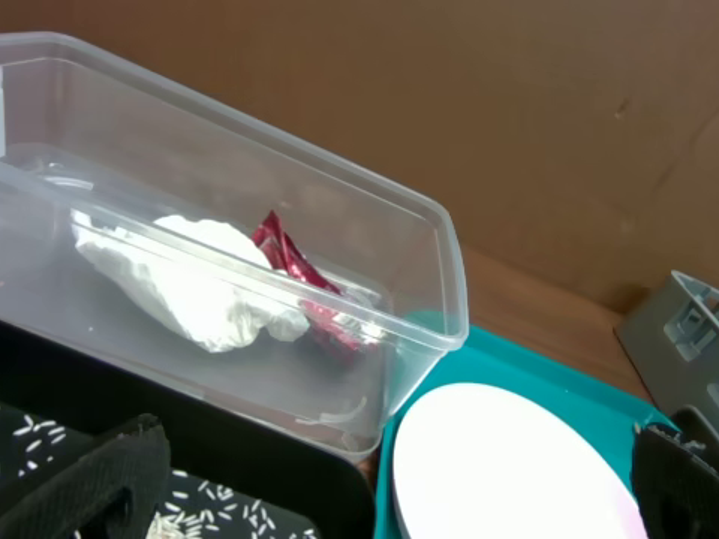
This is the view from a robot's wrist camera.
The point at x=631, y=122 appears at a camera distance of 52.6 cm.
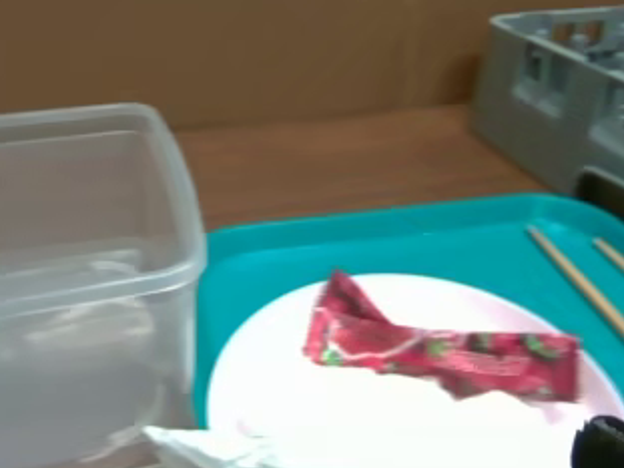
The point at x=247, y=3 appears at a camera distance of 56.7 cm.
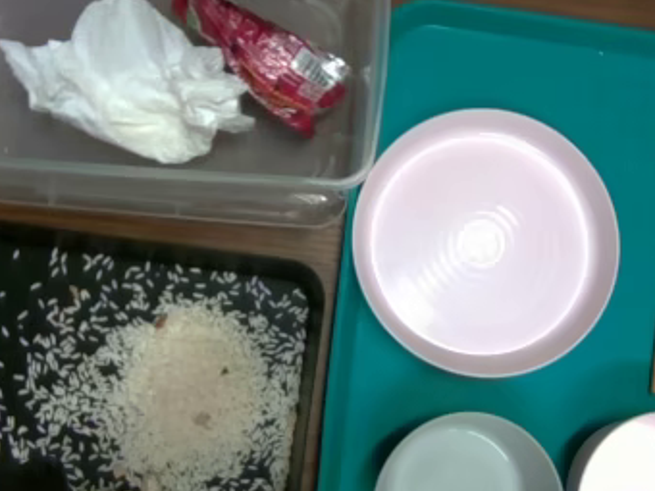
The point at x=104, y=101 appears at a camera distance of 41.0 cm.
